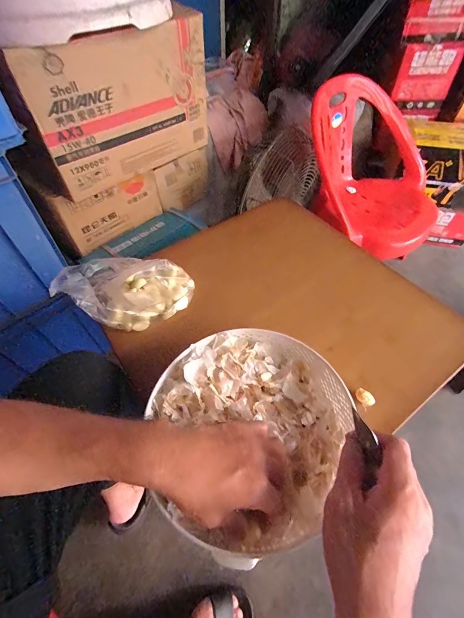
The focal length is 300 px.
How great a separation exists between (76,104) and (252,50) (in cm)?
91.6

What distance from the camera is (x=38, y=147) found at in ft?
1.695

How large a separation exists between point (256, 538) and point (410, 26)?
4.635 ft

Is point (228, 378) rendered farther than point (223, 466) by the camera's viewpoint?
Yes

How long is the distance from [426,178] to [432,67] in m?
0.368

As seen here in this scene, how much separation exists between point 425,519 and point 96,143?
0.723 m

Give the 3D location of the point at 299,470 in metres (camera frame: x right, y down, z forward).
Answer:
(0.074, 0.178, 0.327)

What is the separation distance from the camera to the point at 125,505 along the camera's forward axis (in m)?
0.620

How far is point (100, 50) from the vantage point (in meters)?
0.476

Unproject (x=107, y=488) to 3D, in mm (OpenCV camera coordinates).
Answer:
(-230, 332, 548)

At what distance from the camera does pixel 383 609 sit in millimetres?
187

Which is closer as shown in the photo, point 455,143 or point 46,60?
point 46,60

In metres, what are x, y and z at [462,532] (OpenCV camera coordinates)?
(0.477, 0.463, 0.614)

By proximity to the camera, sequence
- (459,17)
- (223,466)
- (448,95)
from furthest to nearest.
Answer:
(448,95) > (459,17) > (223,466)

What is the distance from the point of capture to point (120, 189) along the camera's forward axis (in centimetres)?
71.4

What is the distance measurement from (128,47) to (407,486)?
2.322ft

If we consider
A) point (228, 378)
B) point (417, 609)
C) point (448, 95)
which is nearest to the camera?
point (228, 378)

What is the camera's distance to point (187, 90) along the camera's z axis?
63.0 cm

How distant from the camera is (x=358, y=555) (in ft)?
0.675

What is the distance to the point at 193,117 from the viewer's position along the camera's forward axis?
0.679 meters

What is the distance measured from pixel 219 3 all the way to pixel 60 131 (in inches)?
37.10

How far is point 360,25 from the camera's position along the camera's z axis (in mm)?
831

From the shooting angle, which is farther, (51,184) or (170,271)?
(51,184)
